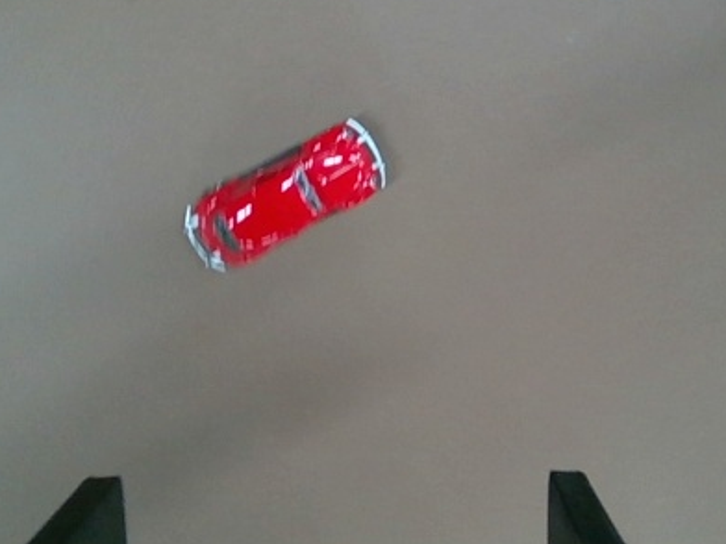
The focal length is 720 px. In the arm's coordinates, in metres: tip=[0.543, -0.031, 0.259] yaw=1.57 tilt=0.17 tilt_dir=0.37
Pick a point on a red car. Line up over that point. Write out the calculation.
Red car: pixel (325, 176)
Where the gripper would land: (340, 214)
Error right in the picture ≈ -0.008 m
Error up in the picture ≈ 0.027 m
Picture right, in the arm's axes = (cos(yaw), sin(yaw)) = (cos(1.57), sin(1.57)) = (0.001, 1.000)
Picture up, in the arm's axes = (-sin(yaw), cos(yaw)) = (-1.000, 0.001)
Move = error right * picture right + error up * picture up = -0.008 * (0.001, 1.000) + 0.027 * (-1.000, 0.001) = (-0.027, -0.008) m
Goal = tip + move = (0.543, -0.031) + (-0.027, -0.008) = (0.516, -0.039) m
Length of the move = sqrt((-0.027)^2 + (-0.008)^2) = 0.028 m
Already lined up (within 0.02 m)? 0.028 >= 0.02, so no
